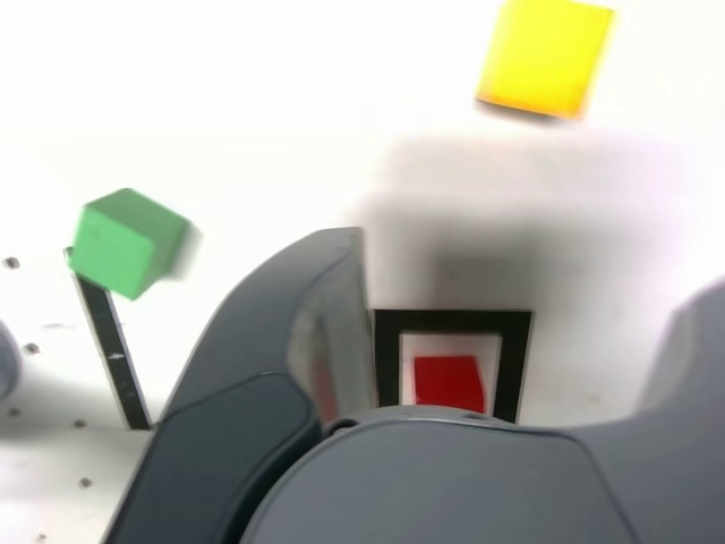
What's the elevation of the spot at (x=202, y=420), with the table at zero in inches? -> 7.4 inches
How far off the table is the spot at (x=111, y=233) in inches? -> 1.6 inches
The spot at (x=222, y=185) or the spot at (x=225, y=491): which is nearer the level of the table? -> The spot at (x=222, y=185)
